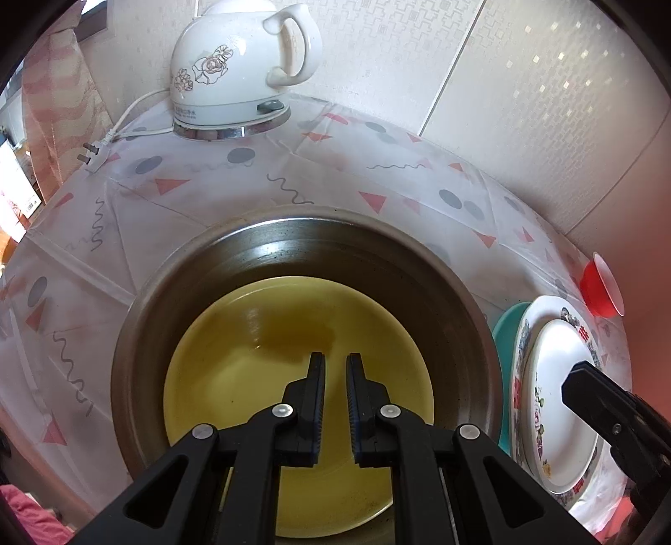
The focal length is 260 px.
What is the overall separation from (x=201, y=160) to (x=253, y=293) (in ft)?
0.60

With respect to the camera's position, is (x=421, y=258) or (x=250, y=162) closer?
(x=421, y=258)

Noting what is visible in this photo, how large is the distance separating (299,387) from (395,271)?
7.8 centimetres

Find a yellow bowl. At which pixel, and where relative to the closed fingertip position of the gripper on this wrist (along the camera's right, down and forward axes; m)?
(269, 352), offset (-0.034, -0.003, 0.001)

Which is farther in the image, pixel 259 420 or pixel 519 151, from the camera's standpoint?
pixel 519 151

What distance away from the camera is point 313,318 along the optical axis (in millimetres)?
127

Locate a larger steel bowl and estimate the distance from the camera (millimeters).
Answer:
(378, 252), 133 millimeters

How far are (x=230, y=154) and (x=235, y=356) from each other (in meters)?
0.20

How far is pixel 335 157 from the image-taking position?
0.24 meters

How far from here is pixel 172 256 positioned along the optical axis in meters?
0.10

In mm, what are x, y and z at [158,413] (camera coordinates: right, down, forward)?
(-73, 50, 80)

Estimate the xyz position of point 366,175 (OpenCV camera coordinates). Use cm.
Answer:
(3.2, -11.6, 23.6)

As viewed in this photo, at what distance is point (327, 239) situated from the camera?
0.13 metres

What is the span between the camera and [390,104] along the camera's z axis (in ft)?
0.98

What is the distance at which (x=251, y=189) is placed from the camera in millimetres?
195

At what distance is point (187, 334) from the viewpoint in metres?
0.10

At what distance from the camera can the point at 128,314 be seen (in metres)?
0.08

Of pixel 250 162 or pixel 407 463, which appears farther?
pixel 250 162

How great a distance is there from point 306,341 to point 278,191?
13.2cm
